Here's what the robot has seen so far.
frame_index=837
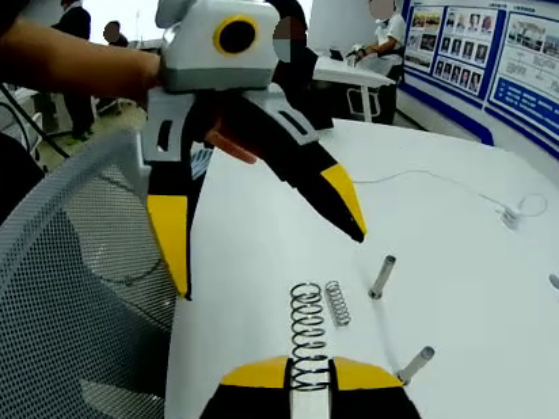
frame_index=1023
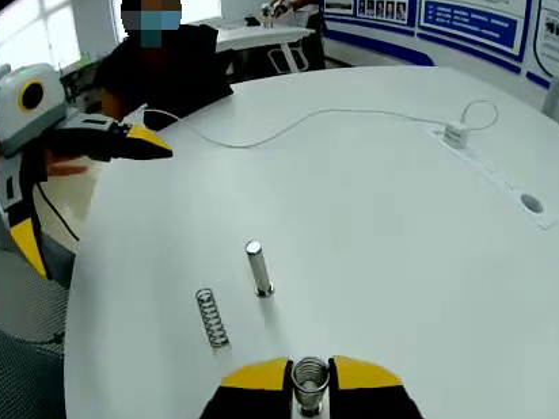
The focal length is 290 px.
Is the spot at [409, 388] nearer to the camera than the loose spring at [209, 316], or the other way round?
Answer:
the spot at [409, 388]
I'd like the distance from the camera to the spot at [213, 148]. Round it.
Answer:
45 cm
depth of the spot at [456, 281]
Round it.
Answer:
22 cm
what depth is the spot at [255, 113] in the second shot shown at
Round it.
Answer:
55 cm
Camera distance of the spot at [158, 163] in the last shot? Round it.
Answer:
44 cm
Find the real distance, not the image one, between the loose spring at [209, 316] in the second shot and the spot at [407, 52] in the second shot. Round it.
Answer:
315 cm
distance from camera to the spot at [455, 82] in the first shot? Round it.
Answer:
266 cm
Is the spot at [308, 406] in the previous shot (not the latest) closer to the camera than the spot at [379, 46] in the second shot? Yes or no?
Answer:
yes
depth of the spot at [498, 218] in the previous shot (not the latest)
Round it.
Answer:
46 cm
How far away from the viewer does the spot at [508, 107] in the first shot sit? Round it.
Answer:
191 cm
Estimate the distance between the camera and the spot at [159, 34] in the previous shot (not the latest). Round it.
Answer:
365 cm
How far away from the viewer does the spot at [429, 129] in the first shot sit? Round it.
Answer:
336 cm
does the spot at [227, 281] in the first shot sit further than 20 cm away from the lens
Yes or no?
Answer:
yes
